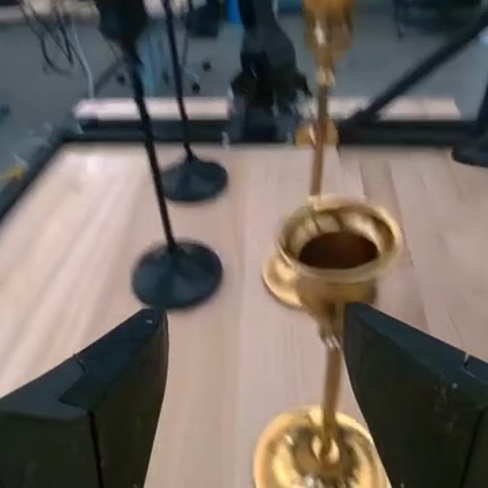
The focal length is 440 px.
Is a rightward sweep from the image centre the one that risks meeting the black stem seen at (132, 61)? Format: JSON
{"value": "no"}

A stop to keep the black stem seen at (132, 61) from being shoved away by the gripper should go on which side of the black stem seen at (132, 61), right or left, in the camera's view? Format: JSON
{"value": "left"}

